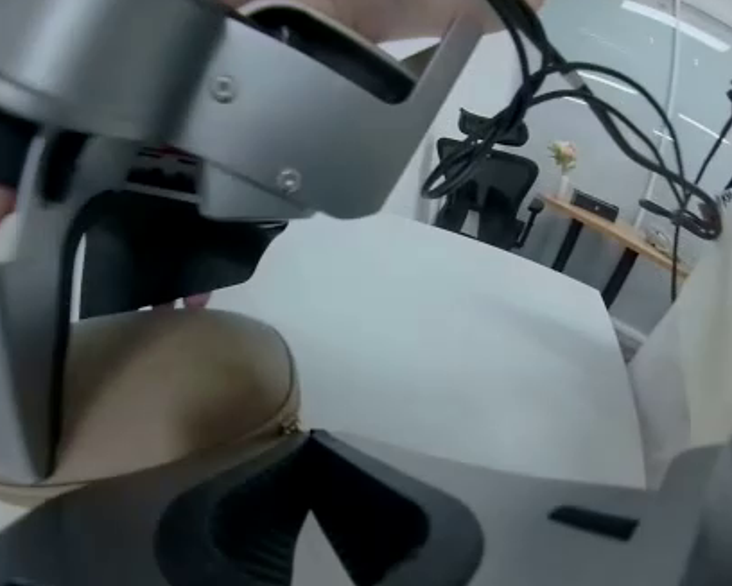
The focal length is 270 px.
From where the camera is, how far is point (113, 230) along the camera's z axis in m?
0.092

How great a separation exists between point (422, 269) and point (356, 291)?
89 mm

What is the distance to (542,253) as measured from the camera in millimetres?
1774

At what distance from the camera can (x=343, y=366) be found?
161 millimetres

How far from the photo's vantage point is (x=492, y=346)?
0.649 feet

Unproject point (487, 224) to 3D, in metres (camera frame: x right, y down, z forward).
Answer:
(0.724, -0.401, 1.588)

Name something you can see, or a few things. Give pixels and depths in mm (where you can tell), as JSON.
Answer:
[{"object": "case", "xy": [169, 384]}, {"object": "office chair", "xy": [481, 178], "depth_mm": 1448}]

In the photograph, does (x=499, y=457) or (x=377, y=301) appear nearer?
(x=499, y=457)

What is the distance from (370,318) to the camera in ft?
0.671

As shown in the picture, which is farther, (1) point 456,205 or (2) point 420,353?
(1) point 456,205

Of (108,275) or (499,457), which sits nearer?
(108,275)

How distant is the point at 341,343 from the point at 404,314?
0.202ft

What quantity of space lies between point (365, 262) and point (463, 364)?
14.6 cm

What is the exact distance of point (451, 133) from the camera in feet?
4.813

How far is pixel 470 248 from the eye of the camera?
1.197 feet

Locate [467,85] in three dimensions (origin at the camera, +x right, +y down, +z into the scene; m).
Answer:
(0.636, -1.192, 1.375)

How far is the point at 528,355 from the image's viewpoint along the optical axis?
7.70 inches

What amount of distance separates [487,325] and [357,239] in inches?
7.17
